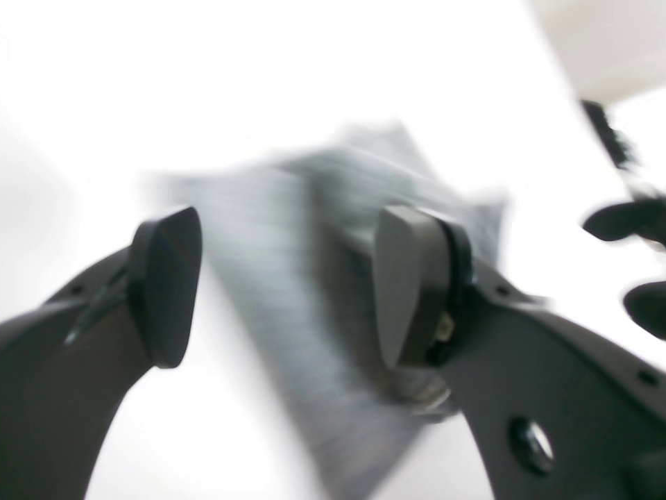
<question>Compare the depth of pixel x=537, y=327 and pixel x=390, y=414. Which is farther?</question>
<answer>That would be pixel x=390, y=414.</answer>
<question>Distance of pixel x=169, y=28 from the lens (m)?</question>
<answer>The camera is 0.236m from pixel x=169, y=28.</answer>
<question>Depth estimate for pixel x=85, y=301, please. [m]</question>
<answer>Approximately 0.069m.</answer>
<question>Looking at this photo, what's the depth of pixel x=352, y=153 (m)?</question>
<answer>0.301m from the camera.</answer>
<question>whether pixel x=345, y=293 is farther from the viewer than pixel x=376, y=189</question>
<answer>No.</answer>
